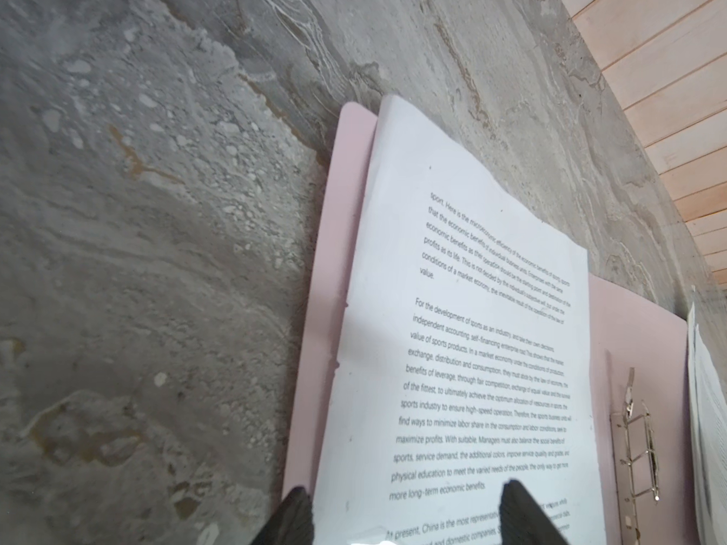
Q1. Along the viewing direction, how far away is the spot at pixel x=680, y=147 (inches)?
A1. approximately 19.1 in

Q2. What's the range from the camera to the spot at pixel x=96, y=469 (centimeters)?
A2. approximately 9.5 cm

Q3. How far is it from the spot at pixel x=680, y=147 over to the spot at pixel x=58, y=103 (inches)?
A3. approximately 26.4 in

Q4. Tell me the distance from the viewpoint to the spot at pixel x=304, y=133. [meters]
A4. approximately 0.150 m

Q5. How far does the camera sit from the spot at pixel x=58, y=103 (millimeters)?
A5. approximately 108 mm

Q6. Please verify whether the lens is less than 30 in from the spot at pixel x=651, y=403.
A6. yes

